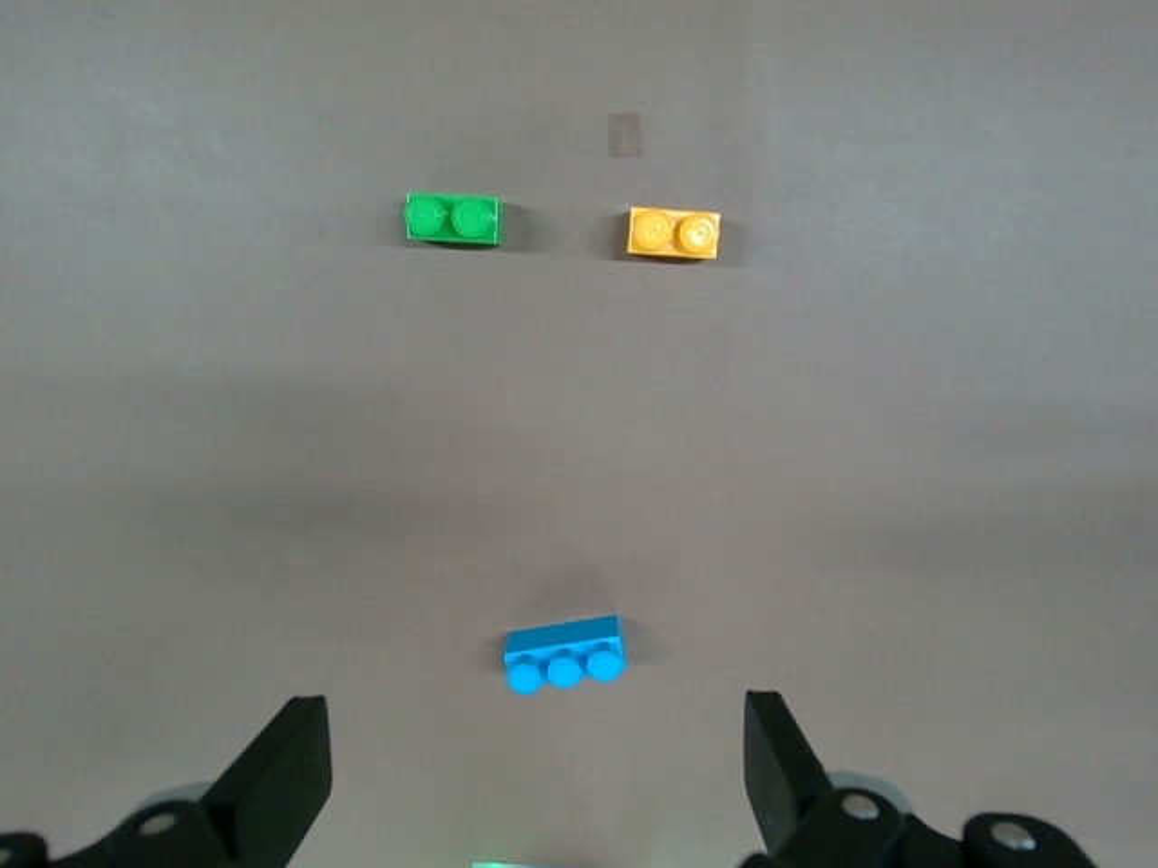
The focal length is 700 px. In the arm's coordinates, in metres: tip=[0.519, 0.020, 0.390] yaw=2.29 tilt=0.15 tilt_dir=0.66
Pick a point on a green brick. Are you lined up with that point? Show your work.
Green brick: pixel (444, 217)
Where the gripper would land: (575, 401)
Offset right in the picture ≈ -0.086 m
Offset up in the picture ≈ 0.136 m
Picture right, in the arm's axes = (cos(yaw), sin(yaw)) = (cos(2.29), sin(2.29)) = (-0.659, 0.752)
Picture up, in the arm's axes = (-sin(yaw), cos(yaw)) = (-0.752, -0.659)
Move = offset right · picture right + offset up · picture up = -0.086 · (-0.659, 0.752) + 0.136 · (-0.752, -0.659) = (-0.046, -0.154) m
New position = tip + move = (0.519, 0.020) + (-0.046, -0.154) = (0.473, -0.134) m
Distance to move = √((-0.046)² + (-0.154)²) = 0.161 m
Lined up (within 0.02 m)? 0.161 ≥ 0.02, so no
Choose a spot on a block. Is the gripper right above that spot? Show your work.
Block: pixel (561, 655)
Where the gripper would land: (575, 401)
Offset right in the picture ≈ -0.015 m
Offset up in the picture ≈ -0.197 m
Picture right, in the arm's axes = (cos(yaw), sin(yaw)) = (cos(2.29), sin(2.29)) = (-0.659, 0.752)
Picture up, in the arm's axes = (-sin(yaw), cos(yaw)) = (-0.752, -0.659)
Move = offset right · picture right + offset up · picture up = -0.015 · (-0.659, 0.752) + (-0.197) · (-0.752, -0.659) = (0.158, 0.119) m
New position = tip + move = (0.519, 0.020) + (0.158, 0.119) = (0.677, 0.139) m
Distance to move = √(0.158² + 0.119²) = 0.198 m
Lined up (within 0.02 m)? 0.198 ≥ 0.02, so no
